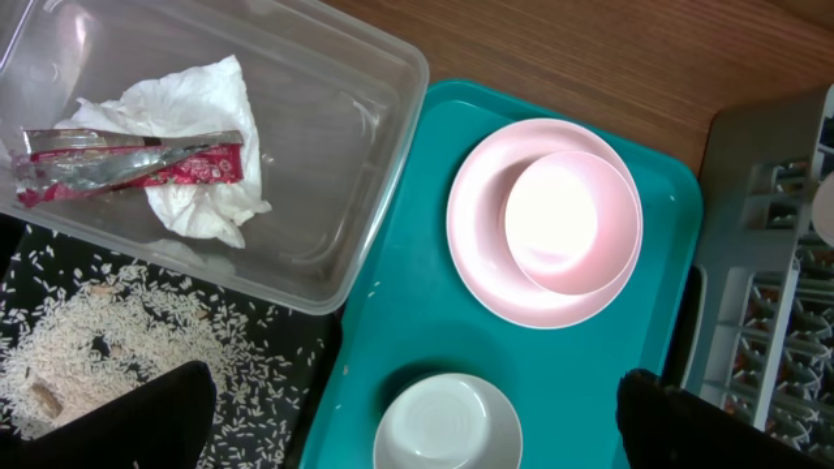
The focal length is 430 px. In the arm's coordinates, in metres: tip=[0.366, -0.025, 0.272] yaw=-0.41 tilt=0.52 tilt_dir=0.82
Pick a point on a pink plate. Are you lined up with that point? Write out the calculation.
Pink plate: pixel (528, 305)
Where the gripper would land: (357, 283)
Offset right in the picture ≈ 0.152 m
Offset up in the picture ≈ -0.019 m
Picture right, in the arm's axes = (cos(yaw), sin(yaw)) = (cos(-0.41), sin(-0.41)) = (0.917, -0.399)
Picture up, in the arm's axes = (-sin(yaw), cos(yaw)) = (0.399, 0.917)
Move = offset right · picture right + offset up · picture up = 0.152 · (0.917, -0.399) + (-0.019) · (0.399, 0.917) = (0.132, -0.078) m
New position = tip + move = (0.366, -0.025) + (0.132, -0.078) = (0.498, -0.103) m
Length of the move = √(0.132² + (-0.078)²) = 0.153 m
Lined up (within 0.02 m)? 0.153 ≥ 0.02, so no
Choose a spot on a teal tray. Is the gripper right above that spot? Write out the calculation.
Teal tray: pixel (421, 330)
Where the gripper would land: (357, 283)
Offset right in the picture ≈ 0.056 m
Offset up in the picture ≈ -0.042 m
Picture right, in the arm's axes = (cos(yaw), sin(yaw)) = (cos(-0.41), sin(-0.41)) = (0.917, -0.399)
Picture up, in the arm's axes = (-sin(yaw), cos(yaw)) = (0.399, 0.917)
Move = offset right · picture right + offset up · picture up = 0.056 · (0.917, -0.399) + (-0.042) · (0.399, 0.917) = (0.035, -0.061) m
New position = tip + move = (0.366, -0.025) + (0.035, -0.061) = (0.401, -0.086) m
Length of the move = √(0.035² + (-0.061)²) = 0.070 m
Lined up (within 0.02 m)? 0.070 ≥ 0.02, so no
